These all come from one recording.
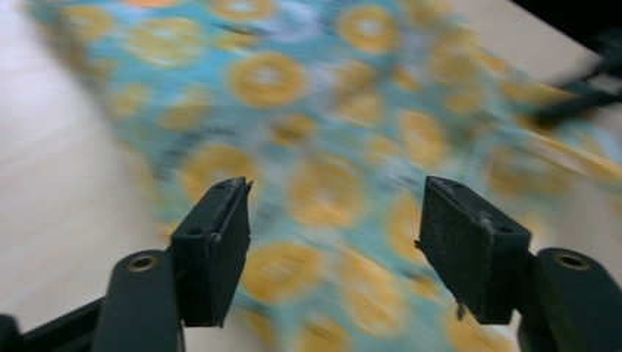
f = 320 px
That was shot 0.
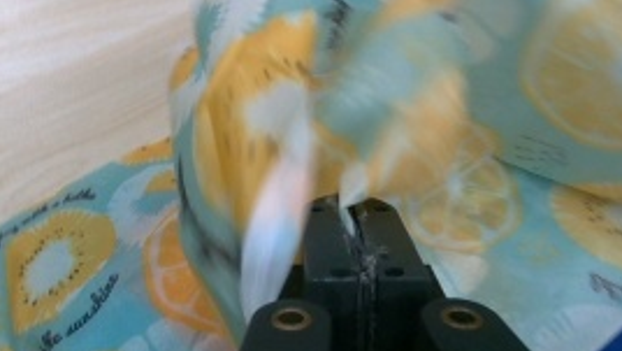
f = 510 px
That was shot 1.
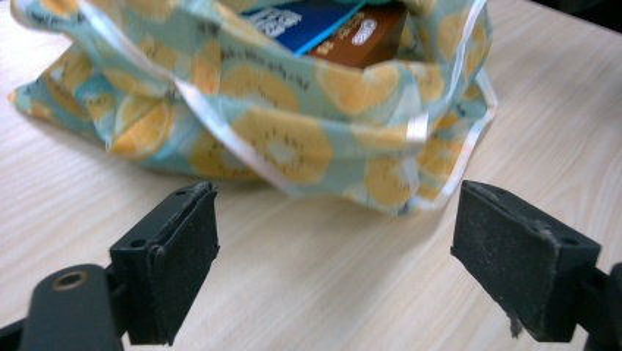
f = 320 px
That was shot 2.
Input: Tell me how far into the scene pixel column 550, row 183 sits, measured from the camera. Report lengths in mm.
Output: 234 mm
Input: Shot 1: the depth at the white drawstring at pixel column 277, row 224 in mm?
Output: 100 mm
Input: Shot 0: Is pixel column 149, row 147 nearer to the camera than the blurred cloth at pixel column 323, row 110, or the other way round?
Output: pixel column 149, row 147
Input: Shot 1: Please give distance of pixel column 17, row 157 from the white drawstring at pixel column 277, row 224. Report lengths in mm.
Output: 155 mm
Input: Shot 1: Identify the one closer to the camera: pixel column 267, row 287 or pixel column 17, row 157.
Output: pixel column 267, row 287
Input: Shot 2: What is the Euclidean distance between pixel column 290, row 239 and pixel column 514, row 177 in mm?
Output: 173 mm
